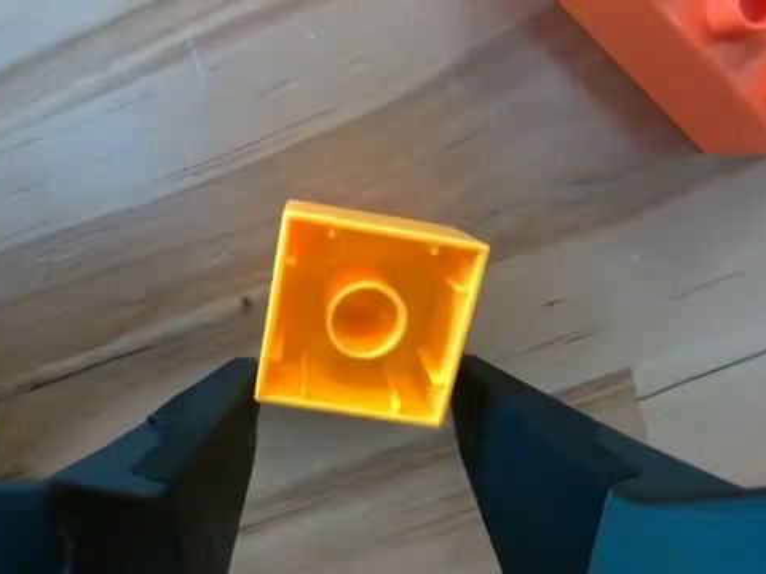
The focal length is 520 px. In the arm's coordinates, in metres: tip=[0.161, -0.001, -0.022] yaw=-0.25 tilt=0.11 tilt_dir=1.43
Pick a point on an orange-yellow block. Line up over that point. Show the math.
Orange-yellow block: pixel (367, 319)
Going straight down, the gripper lands at: (362, 382)
Offset right in the image ≈ -0.001 m
Offset up in the image ≈ 0.020 m
Image right, in the arm's axes = (cos(yaw), sin(yaw)) = (cos(-0.25), sin(-0.25)) = (0.969, -0.247)
Image up, in the arm's axes = (-sin(yaw), cos(yaw)) = (0.247, 0.969)
Move = offset right · image right + offset up · image up = -0.001 · (0.969, -0.247) + 0.020 · (0.247, 0.969) = (0.004, 0.020) m
Target = tip + move = (0.161, -0.001) + (0.004, 0.020) = (0.165, 0.019) m
Length of the move = √(0.004² + 0.020²) = 0.02040 m
Lined up to begin with (within 0.02 m)? 0.02040 ≥ 0.02, so no
